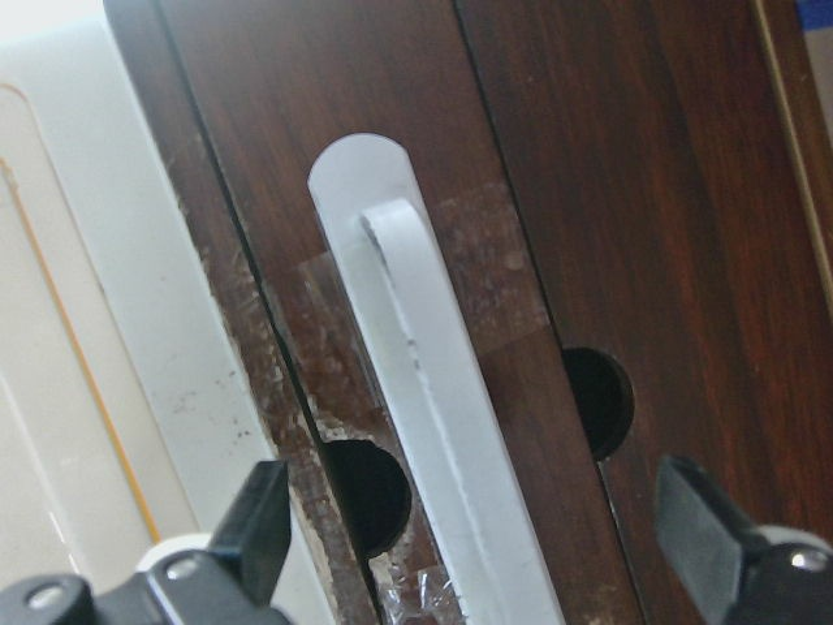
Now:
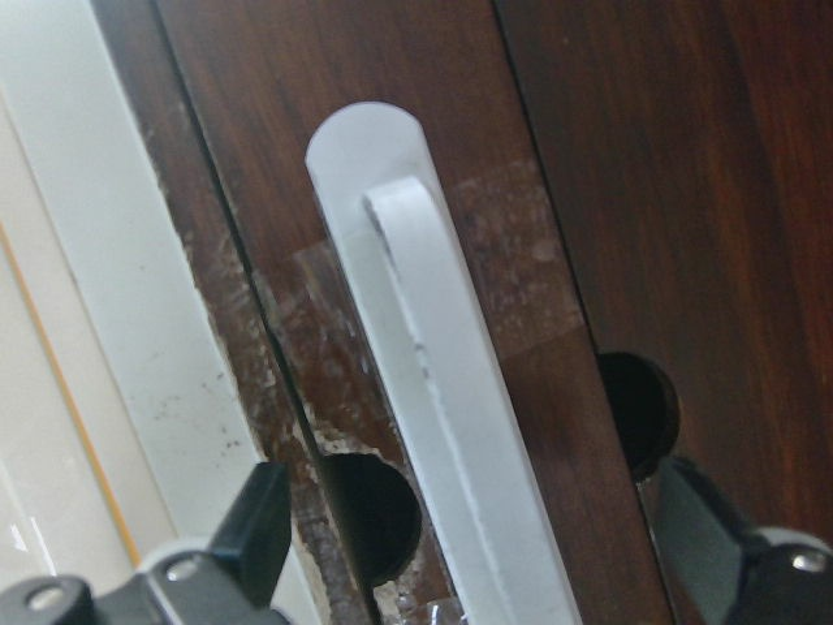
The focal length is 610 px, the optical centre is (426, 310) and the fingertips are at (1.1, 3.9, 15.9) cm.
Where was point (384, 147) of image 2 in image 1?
[376, 173]
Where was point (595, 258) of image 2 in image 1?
[558, 266]
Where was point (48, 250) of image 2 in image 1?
[79, 264]
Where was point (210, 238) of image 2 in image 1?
[224, 252]
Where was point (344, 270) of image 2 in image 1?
[342, 278]
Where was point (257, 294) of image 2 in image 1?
[265, 301]
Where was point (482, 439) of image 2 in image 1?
[465, 420]
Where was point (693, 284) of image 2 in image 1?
[642, 288]
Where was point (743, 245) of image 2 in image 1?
[685, 253]
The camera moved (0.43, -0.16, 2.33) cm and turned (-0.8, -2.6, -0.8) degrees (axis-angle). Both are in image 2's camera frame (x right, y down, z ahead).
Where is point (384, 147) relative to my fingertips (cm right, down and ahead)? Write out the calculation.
In image 1: (376, 173)
Lens distortion: small
Corrected for the turn = (376, 173) rotated by (0.8, 2.6, 0.8) degrees = (406, 164)
Parallax in x = 406 − 384 = 22 px
Pixels from centre = 406 − 426 = -20 px
Depth = (focal length × move right − pixels from centre × move ahead) / parallax = (610 × 0.43 − (-20) × 2.33) / 22 = (262.3 − (-46.6)) / 22 = 308.9 / 22 = 14.0 cm
Right of the camera = (x − centre x) × depth / focal length = (384 − 426) × 14.0 / 610 = -1.0 cm
Down from the camera = (y − centre y) × depth / focal length = (147 − 310) × 14.0 / 610 = -3.7 cm
From the fingertips = (right, down, depth) − fingertips = (-1.0, -3.7, 14.0) − (1.1, 3.9, 15.9) = (-2.1, -7.6, -1.9) cm
Would the fingertips close on that exact spot? no
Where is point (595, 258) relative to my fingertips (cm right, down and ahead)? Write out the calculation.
In image 1: (558, 266)
Lens distortion: small
Corrected for the turn = (558, 266) rotated by (0.8, 2.6, 0.8) degrees = (588, 259)
Parallax in x = 588 − 595 = -7 px, too small to triangulate
Depth ≈ 16.5 cm
Right of the camera = (x − centre x) × depth / focal length = (595 − 426) × 16.5 / 610 = 4.6 cm
Down from the camera = (y − centre y) × depth / focal length = (258 − 310) × 16.5 / 610 = -1.4 cm
From the fingertips = (right, down, depth) − fingertips = (4.6, -1.4, 16.5) − (1.1, 3.9, 15.9) = (3.5, -5.3, 0.6) cm
Would the fingertips close on that exact spot? no
